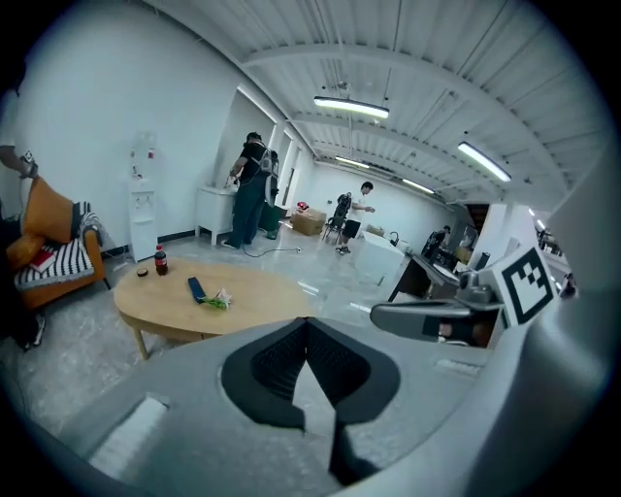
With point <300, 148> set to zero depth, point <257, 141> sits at -2.60 meters.
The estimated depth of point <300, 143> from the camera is 4.18 meters.
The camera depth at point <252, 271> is 0.91 meters.
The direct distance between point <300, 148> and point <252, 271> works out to 4.91 meters.
